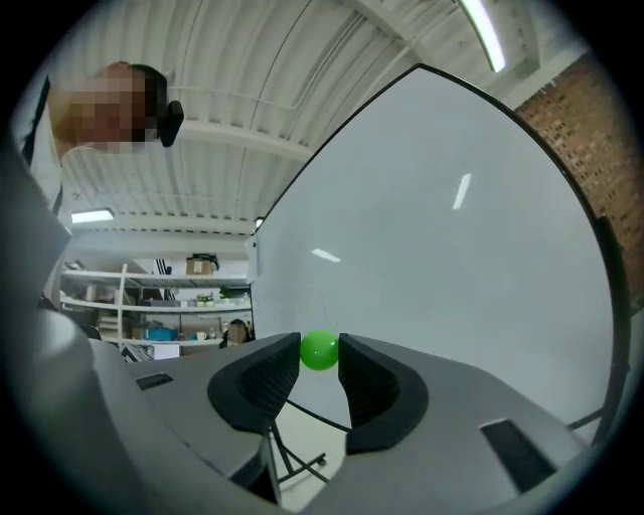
distance from camera to the spot at (320,352)?
9.9 cm
What distance is point (289,236) from the camera at?
60.8 cm
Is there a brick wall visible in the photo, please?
Yes, a brick wall is visible on the right side.
Estimate the true distance between point (208,206) and point (187,227).
67.5 cm
What is the true 3D distance from the spot at (320,352) to point (410,346)?
25.1 cm
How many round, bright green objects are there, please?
One
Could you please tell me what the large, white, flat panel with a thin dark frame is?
A whiteboard
